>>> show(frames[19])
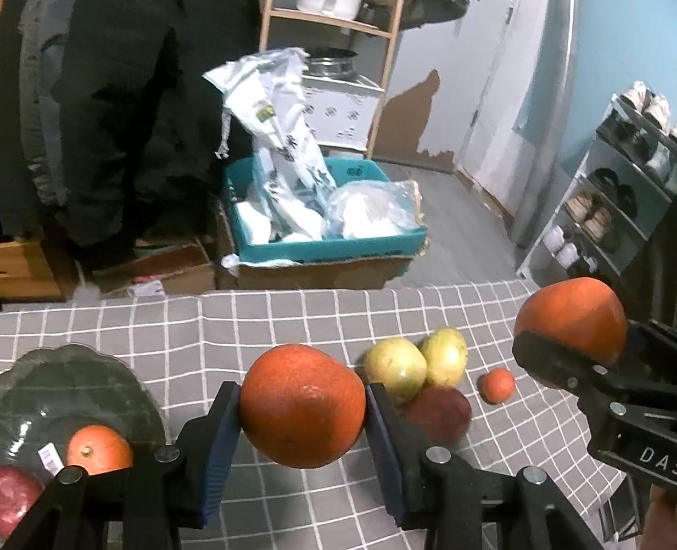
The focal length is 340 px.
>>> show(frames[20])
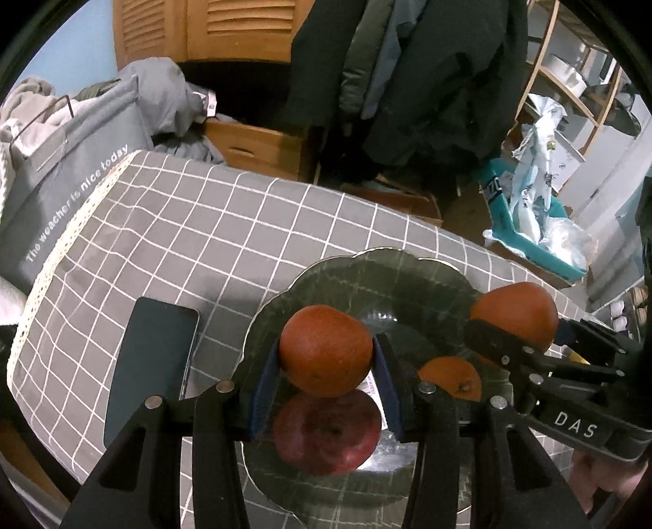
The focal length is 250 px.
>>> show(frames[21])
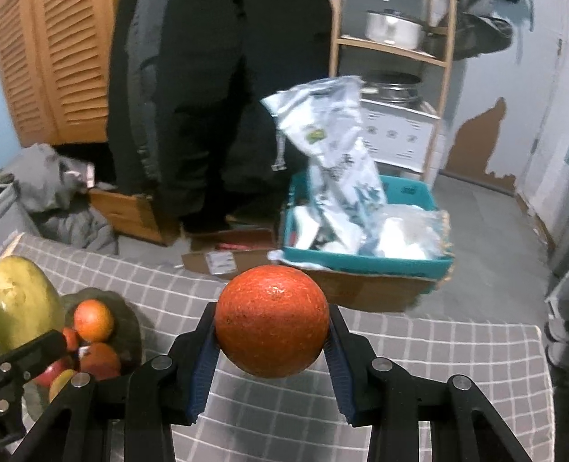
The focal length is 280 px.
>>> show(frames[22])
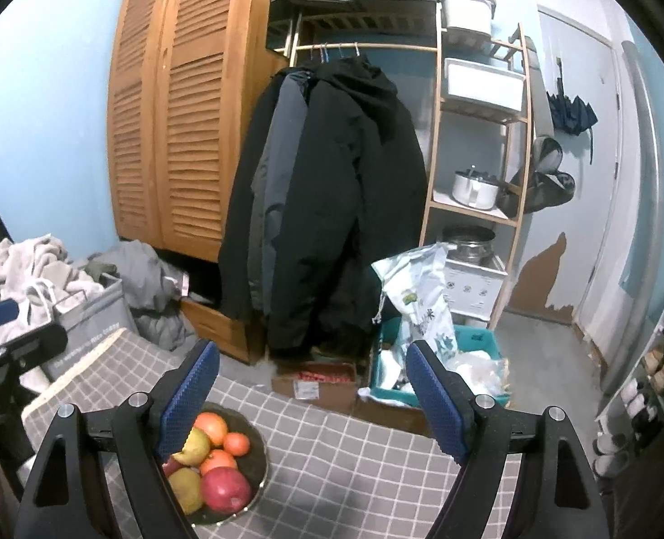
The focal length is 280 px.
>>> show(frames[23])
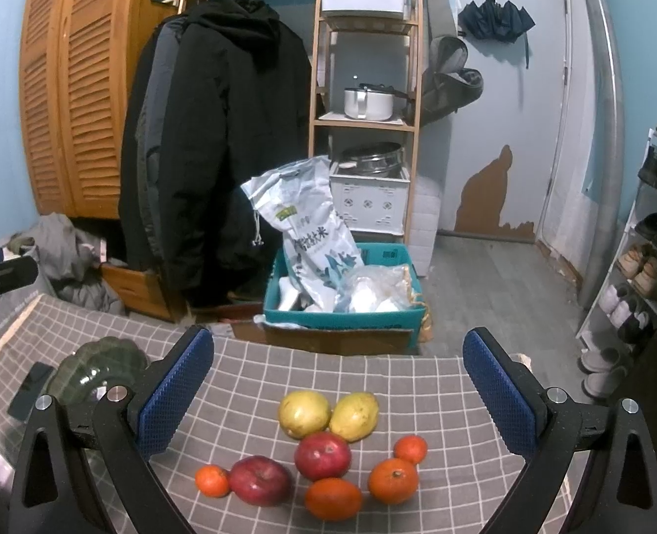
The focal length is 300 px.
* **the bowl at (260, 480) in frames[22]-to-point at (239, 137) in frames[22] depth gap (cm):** 35.3
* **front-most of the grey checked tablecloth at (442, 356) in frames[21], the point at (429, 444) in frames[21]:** point at (429, 444) in frames[21]
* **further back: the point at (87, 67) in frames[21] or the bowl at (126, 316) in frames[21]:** point at (87, 67) in frames[21]
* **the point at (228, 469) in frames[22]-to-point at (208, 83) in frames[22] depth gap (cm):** 32.4
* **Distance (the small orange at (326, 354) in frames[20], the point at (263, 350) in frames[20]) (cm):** 2.6
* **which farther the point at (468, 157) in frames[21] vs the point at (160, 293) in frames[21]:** point at (468, 157) in frames[21]
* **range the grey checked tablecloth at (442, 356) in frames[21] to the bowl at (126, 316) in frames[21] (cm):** 46.6
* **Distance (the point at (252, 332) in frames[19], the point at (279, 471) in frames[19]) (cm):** 15.4
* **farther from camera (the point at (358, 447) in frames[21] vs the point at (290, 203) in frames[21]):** point at (290, 203) in frames[21]
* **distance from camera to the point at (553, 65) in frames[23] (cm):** 104.0
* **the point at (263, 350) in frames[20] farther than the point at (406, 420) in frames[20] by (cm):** 3.4
